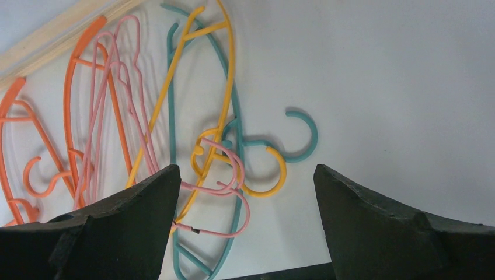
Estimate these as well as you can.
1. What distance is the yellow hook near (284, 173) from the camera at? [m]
0.279 meters
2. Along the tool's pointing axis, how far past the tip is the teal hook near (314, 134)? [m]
0.102 meters
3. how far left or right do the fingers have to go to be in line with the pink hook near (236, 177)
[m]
0.014 meters to the left
